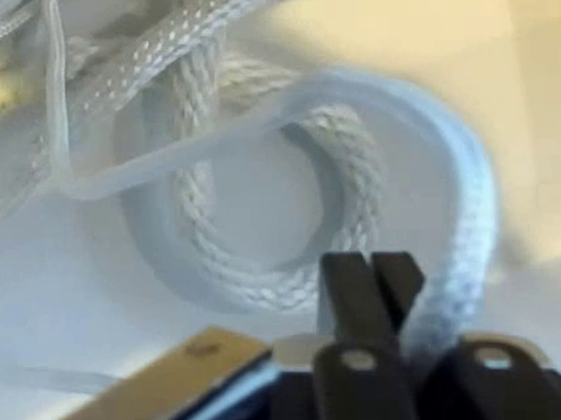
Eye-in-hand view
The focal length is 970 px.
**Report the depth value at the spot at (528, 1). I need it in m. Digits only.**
0.396

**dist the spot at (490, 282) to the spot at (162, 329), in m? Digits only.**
0.142

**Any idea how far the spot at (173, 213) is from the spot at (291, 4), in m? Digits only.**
0.091

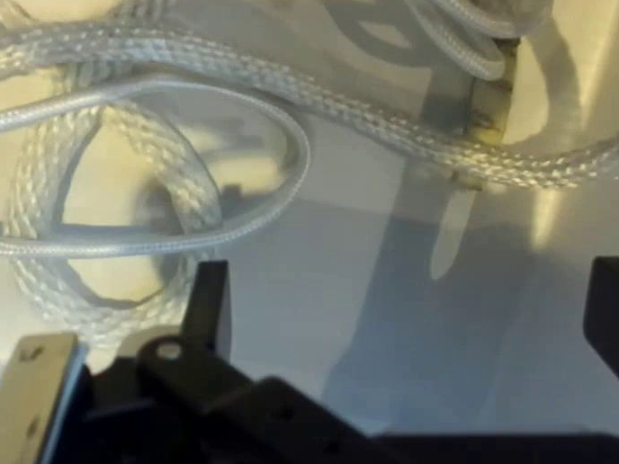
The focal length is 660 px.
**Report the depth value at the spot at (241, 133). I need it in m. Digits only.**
0.272

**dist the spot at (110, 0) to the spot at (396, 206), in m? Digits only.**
0.145

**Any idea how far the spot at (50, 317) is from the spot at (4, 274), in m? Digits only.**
0.027

